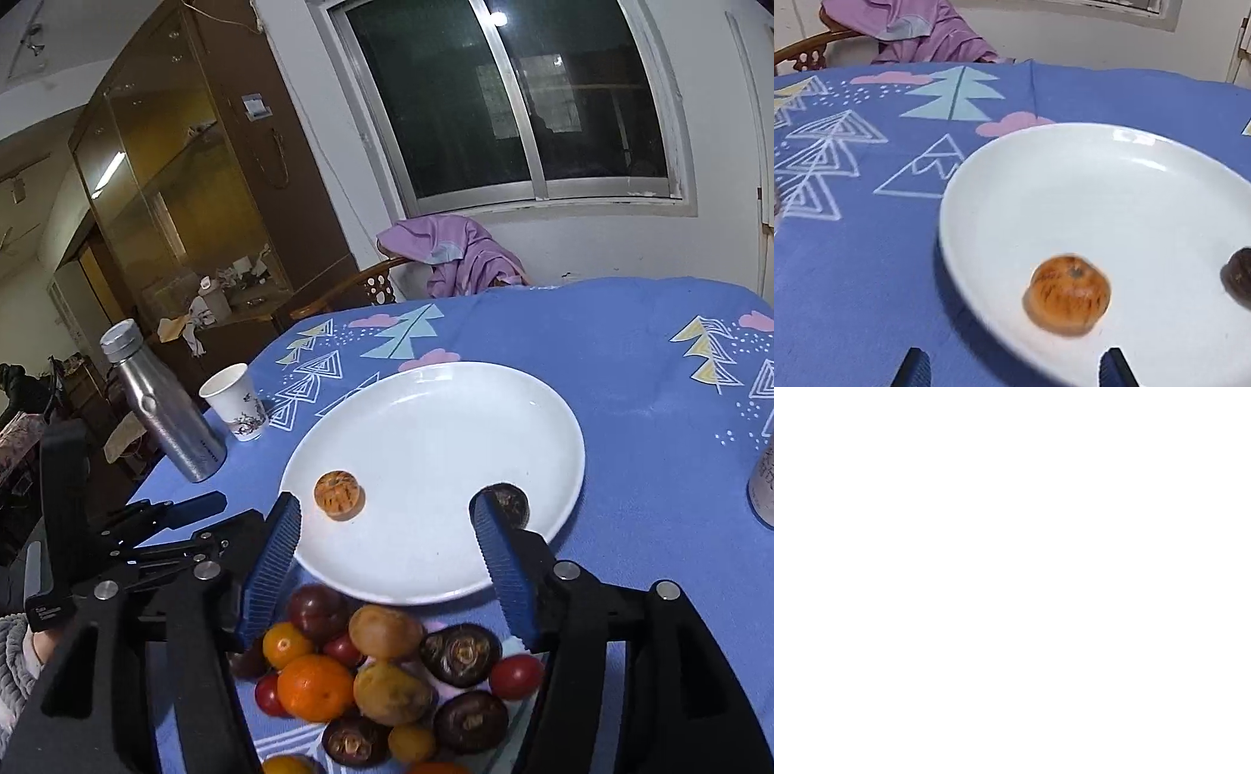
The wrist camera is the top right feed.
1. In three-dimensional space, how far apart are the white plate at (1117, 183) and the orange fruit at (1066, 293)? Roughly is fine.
0.15 metres.
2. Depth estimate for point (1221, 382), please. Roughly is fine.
0.17 metres.
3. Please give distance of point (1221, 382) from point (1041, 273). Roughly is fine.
0.11 metres.
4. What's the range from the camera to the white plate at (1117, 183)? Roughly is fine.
0.31 metres.
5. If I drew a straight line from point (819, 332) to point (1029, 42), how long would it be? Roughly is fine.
1.26 metres.
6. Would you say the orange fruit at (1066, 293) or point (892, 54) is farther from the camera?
Point (892, 54).
